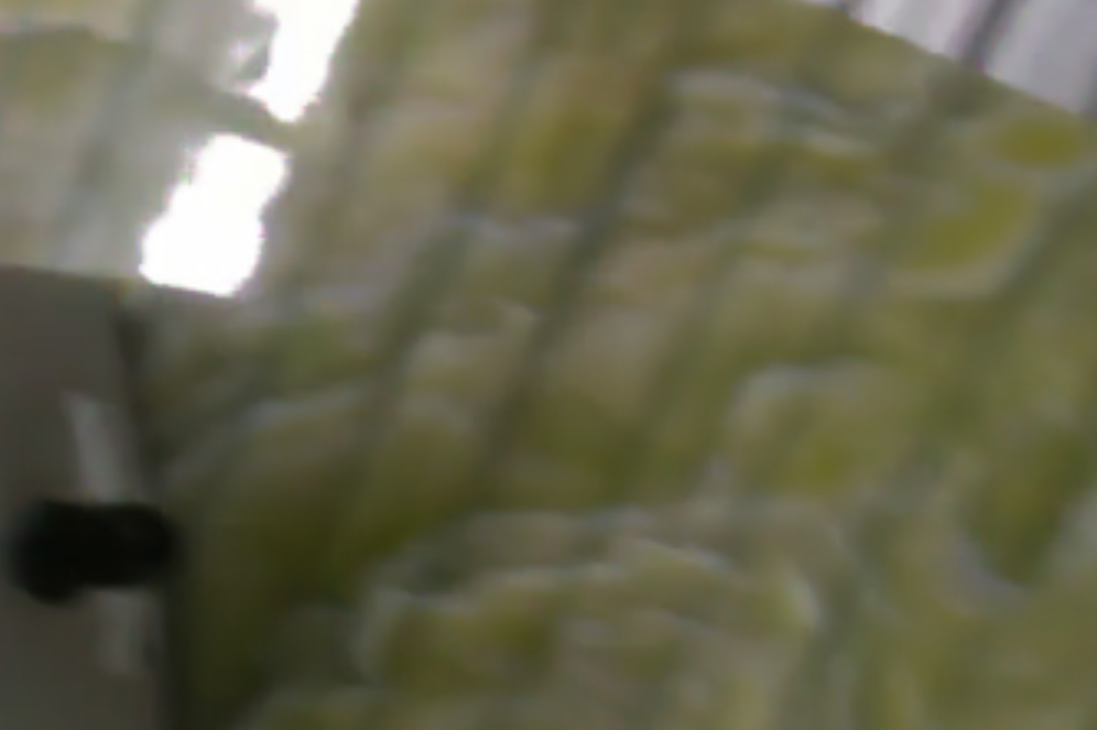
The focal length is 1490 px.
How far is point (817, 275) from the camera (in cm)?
43.0
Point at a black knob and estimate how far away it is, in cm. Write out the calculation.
Location: (94, 546)
Edge pixels: (95, 507), (95, 589)
Size in pixels = 589 - 507 = 82 px
True size ~ 2.3 cm
Distance = focal length * true size / size in pixels = 1490 * 2.3 / 82 = 41.8 cm
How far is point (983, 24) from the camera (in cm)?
41.7
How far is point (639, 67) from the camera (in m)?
0.430
